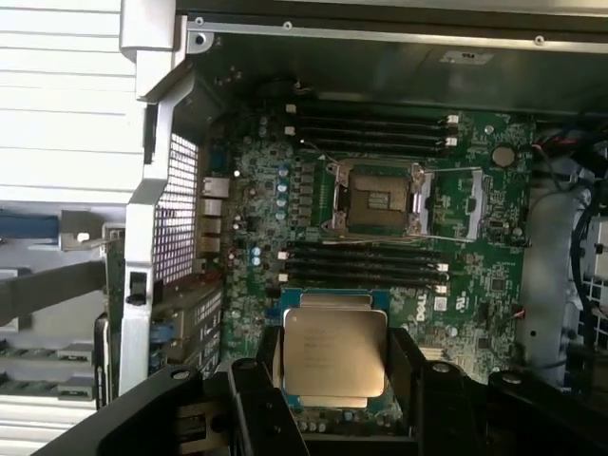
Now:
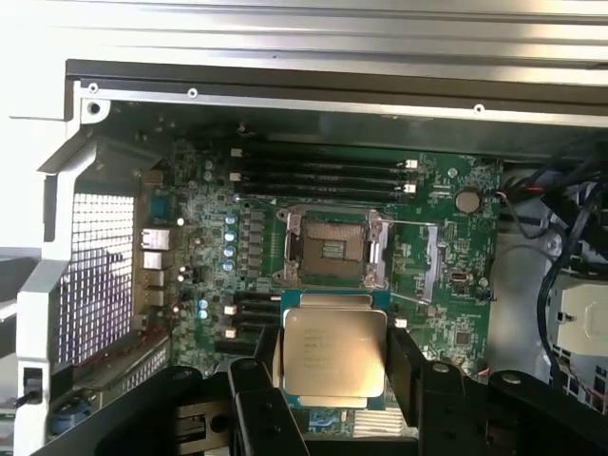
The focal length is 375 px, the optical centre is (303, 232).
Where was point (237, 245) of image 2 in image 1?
[288, 197]
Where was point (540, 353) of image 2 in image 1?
[569, 301]
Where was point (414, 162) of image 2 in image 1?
[456, 118]
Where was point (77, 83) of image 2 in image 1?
[185, 17]
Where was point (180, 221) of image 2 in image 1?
[236, 173]
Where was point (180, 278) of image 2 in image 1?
[236, 227]
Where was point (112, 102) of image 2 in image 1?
[215, 34]
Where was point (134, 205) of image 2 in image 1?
[198, 154]
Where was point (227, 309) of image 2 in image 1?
[280, 254]
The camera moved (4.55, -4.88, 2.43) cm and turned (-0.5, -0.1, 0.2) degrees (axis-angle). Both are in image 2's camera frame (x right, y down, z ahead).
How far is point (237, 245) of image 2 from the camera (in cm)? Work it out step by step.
Same point in image 1: (288, 197)
Lens distortion: small
Corrected for the turn = (288, 197) rotated by (0.5, 0.1, -0.2) degrees = (289, 194)
Disparity in x = 289 - 237 = 52 px
Pixels from centre = 289 - 303 = -14 px
Depth = (focal length * move right - pixels from centre * move ahead) / disparity = (375 * 4.55 - (-14) * 2.43) / 52 = (1706.25 - (-34.02)) / 52 = 1740.27 / 52 = 33.5 cm
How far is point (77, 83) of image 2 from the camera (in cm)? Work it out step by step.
Same point in image 1: (185, 17)
Lens distortion: small
Corrected for the turn = (185, 17) rotated by (0.5, 0.1, -0.2) degrees = (184, 13)
Disparity in x = 184 - 77 = 107 px
Pixels from centre = 184 - 303 = -119 px
Depth = (focal length * move right - pixels from centre * move ahead) / disparity = (375 * 4.55 - (-119) * 2.43) / 107 = (1706.25 - (-289.17)) / 107 = 1995.42 / 107 = 18.6 cm
